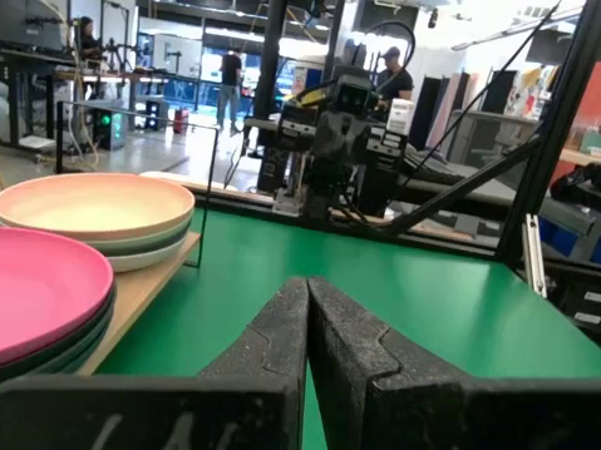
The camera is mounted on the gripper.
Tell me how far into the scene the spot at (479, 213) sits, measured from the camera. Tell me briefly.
Roughly 102 centimetres.

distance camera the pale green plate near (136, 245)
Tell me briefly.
Roughly 34 centimetres from the viewpoint.

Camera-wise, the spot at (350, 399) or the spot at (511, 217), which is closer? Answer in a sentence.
The spot at (350, 399) is the nearer one.

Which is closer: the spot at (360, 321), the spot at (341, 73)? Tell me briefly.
The spot at (360, 321), by the look of it.

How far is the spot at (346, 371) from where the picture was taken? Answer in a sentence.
Its depth is about 7 centimetres.

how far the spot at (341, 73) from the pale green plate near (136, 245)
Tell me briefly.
Roughly 44 centimetres in a straight line.

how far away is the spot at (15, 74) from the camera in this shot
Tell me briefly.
Estimated at 360 centimetres.

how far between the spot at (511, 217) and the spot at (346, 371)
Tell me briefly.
About 80 centimetres.

